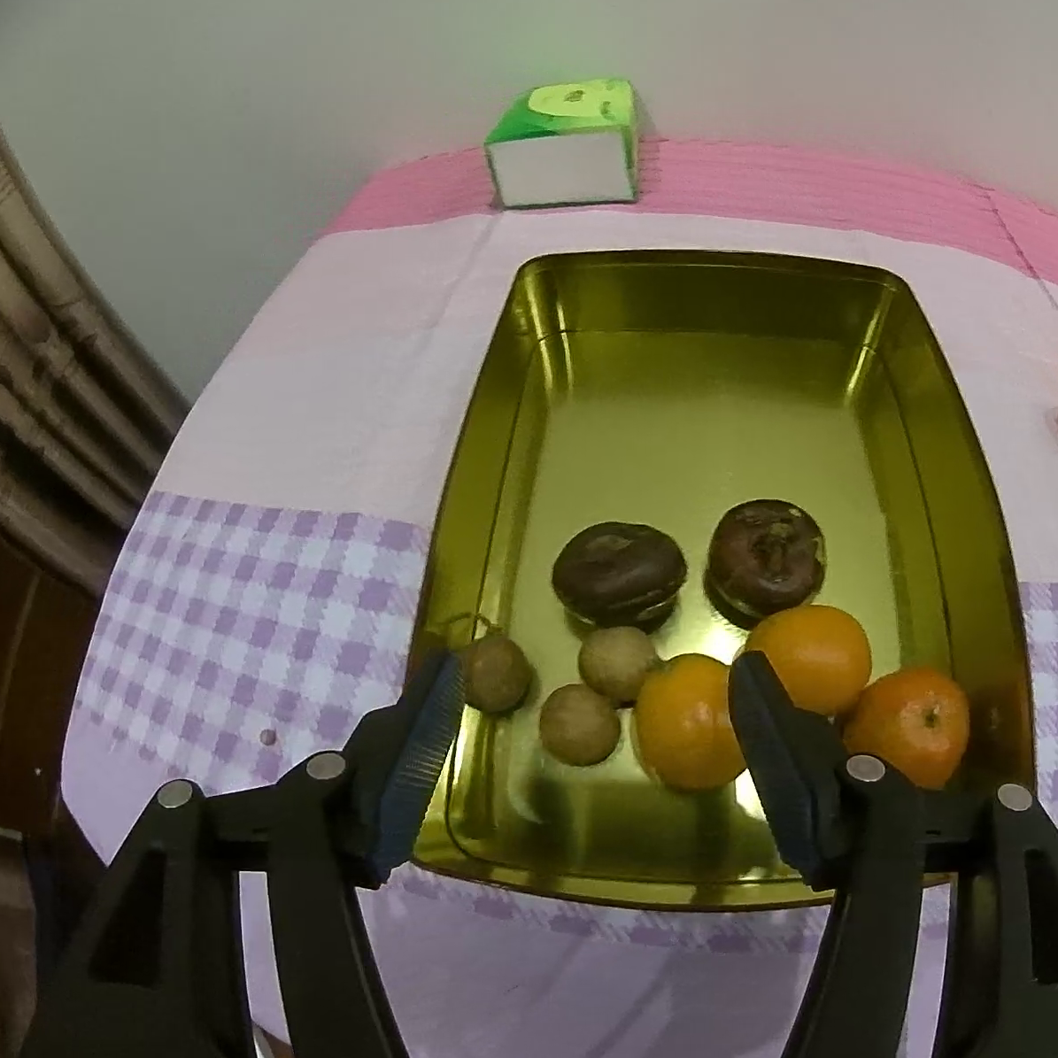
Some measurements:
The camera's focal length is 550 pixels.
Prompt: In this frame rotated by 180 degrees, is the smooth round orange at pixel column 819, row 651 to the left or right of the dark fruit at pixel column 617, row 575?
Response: left

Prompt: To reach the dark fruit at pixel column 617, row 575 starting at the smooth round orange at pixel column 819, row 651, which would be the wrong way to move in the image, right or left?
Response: right

